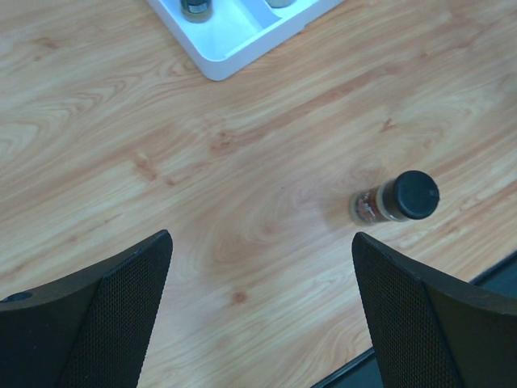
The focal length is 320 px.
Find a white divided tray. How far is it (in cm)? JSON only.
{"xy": [243, 28], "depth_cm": 37.3}
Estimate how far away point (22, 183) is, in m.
0.322
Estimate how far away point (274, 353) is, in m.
0.323
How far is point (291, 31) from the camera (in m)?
0.366
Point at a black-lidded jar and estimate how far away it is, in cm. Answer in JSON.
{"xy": [408, 197], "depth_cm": 25.3}
